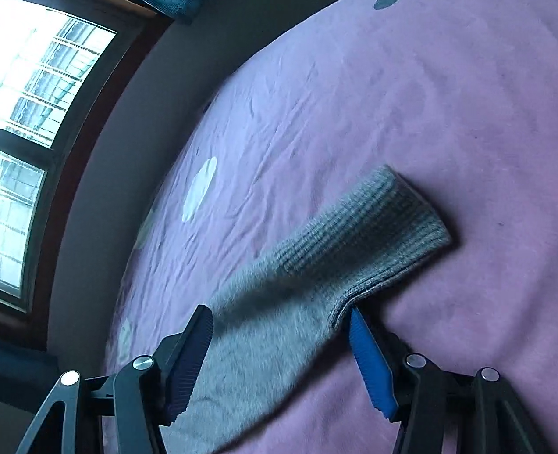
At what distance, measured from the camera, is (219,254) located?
24.8 centimetres

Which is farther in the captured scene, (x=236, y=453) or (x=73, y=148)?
(x=73, y=148)

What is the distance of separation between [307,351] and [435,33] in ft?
0.73

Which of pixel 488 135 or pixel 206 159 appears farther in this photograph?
pixel 206 159

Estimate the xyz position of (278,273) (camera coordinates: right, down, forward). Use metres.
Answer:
(0.000, 0.023, 0.135)

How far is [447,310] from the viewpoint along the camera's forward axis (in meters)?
0.08

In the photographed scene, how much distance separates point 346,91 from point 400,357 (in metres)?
0.19

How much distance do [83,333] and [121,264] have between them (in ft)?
0.95

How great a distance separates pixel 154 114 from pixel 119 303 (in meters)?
0.55

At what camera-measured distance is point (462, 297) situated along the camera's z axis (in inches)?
3.18

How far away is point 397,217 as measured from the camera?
103mm

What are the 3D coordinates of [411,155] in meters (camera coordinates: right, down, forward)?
(0.067, -0.037, 0.122)

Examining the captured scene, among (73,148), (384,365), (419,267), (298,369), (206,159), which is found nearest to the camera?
(384,365)

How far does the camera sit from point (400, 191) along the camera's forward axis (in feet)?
0.33

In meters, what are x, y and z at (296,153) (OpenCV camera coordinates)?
(0.014, -0.059, 0.209)

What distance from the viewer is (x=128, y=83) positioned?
2.093ft

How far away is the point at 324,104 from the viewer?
207 millimetres

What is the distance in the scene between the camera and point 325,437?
0.312ft

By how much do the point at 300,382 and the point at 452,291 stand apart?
3.33 inches

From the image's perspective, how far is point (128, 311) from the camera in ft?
1.64

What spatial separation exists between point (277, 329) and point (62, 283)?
0.84 metres

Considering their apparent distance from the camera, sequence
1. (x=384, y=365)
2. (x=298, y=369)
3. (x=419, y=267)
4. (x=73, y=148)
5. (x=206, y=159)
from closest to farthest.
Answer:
(x=384, y=365) < (x=419, y=267) < (x=298, y=369) < (x=206, y=159) < (x=73, y=148)

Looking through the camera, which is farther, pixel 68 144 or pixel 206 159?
pixel 68 144
